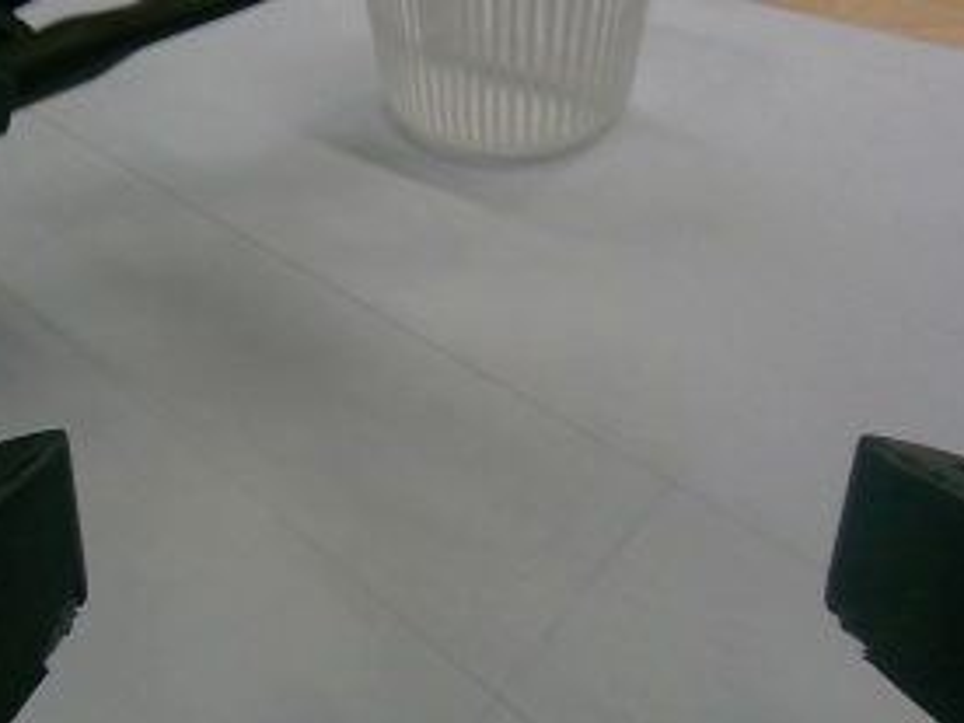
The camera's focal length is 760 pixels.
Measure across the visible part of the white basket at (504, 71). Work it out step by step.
Real span ≈ 11.6 cm
Opposite edges: (382, 80), (630, 80)
Span in the image = 630 - 382 = 248 px
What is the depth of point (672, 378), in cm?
27.6
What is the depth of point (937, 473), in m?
0.080
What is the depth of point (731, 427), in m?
0.261
